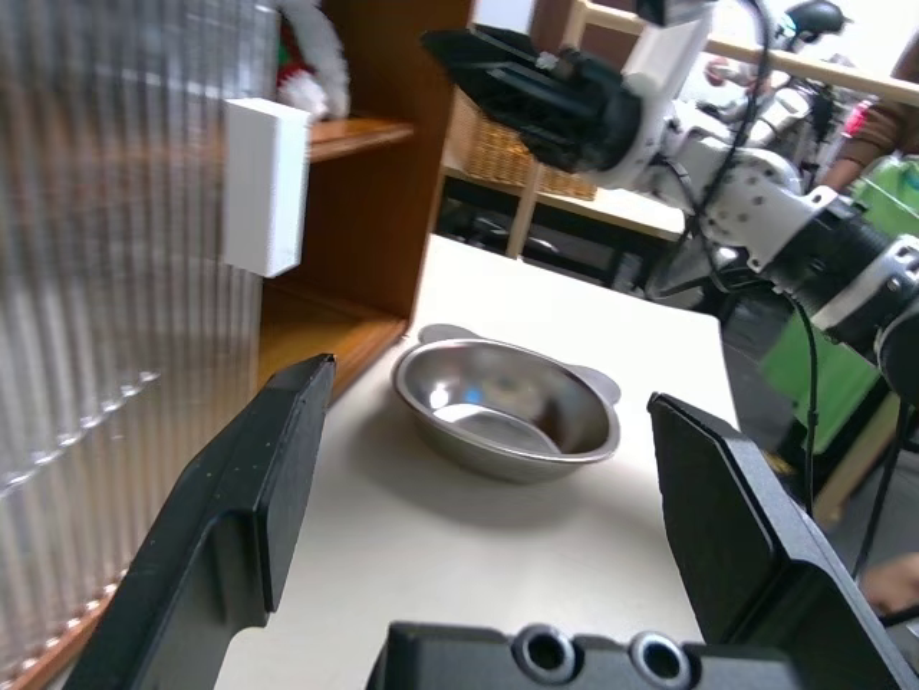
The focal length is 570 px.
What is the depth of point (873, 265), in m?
0.303
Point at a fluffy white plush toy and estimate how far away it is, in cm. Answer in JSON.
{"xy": [320, 92], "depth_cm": 29.4}
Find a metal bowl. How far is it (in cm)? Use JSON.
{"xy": [503, 408], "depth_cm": 41.2}
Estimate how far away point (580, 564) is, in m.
0.302
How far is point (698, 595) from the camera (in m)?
0.087
